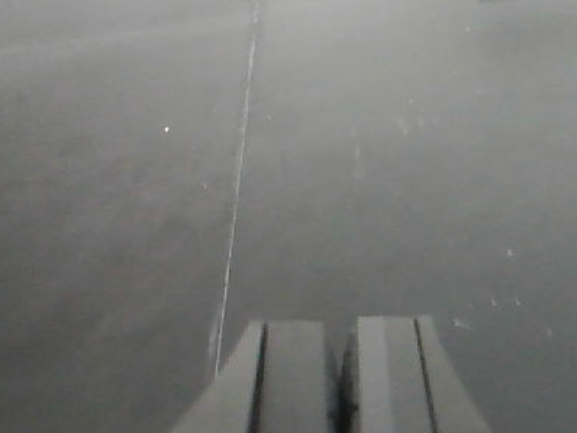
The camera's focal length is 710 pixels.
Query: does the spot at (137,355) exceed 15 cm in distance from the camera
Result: yes
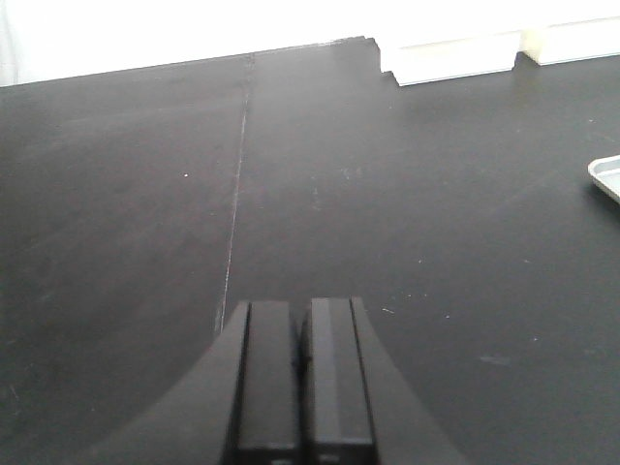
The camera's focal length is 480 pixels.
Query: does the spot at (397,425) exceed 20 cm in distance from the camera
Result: no
